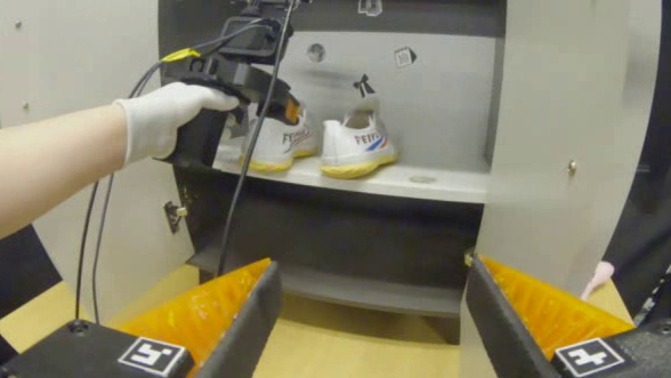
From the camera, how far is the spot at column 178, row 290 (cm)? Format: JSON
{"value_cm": 67.7}
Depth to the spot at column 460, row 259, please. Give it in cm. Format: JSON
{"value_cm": 58.8}
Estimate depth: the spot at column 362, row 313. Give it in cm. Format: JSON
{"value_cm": 64.0}
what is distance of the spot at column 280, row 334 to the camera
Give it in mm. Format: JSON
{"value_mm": 595}
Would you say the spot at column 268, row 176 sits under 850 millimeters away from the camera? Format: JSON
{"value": true}
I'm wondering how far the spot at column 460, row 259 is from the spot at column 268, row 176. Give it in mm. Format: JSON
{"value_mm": 352}
